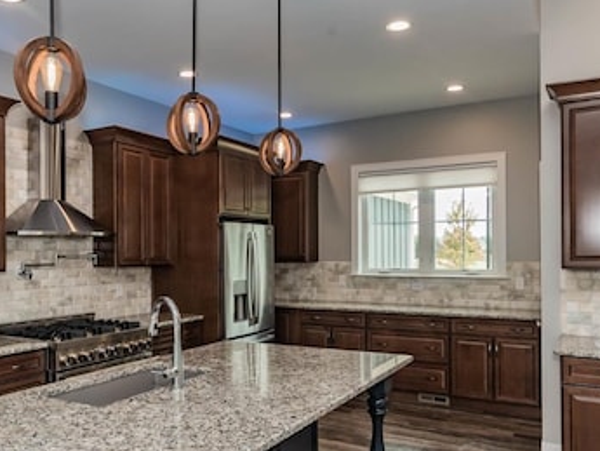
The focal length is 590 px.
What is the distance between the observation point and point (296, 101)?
5712 mm

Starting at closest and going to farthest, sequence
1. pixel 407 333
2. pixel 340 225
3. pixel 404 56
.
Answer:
pixel 404 56 → pixel 407 333 → pixel 340 225

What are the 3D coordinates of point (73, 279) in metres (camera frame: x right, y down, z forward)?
(-1.86, 0.44, 4.68)

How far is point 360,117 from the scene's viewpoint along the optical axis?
255 inches

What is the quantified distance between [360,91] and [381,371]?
3292mm

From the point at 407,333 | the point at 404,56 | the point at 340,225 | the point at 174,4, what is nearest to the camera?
the point at 174,4

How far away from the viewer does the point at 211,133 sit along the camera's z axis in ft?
8.80

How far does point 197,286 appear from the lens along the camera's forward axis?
518cm

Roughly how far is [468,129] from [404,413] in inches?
112

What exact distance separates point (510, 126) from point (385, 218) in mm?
1540

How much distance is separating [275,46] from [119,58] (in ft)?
3.93

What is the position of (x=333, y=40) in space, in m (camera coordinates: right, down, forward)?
(0.22, -1.27, 4.12)

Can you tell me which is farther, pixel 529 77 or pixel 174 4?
pixel 529 77

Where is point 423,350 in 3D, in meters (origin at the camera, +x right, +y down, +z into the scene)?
(1.14, 1.17, 5.51)

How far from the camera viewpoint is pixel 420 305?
6032 mm

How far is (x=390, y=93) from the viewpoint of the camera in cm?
550

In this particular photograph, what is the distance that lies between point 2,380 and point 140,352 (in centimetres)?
115

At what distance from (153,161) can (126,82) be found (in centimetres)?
70

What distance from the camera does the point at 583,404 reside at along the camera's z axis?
3.42 metres

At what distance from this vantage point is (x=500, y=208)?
19.2ft

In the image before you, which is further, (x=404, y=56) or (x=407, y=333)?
(x=407, y=333)

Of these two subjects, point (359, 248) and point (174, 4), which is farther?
point (359, 248)

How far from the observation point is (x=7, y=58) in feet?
13.8
